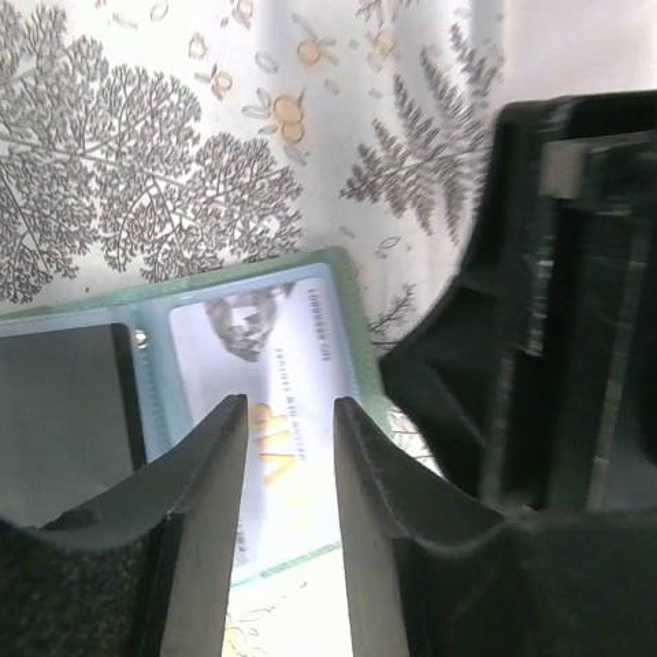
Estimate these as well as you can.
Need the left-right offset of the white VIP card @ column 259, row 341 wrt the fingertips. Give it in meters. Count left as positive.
0.012
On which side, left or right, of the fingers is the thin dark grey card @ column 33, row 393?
left
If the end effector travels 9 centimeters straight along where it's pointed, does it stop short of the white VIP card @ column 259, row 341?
nope
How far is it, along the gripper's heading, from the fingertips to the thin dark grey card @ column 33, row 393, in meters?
0.017
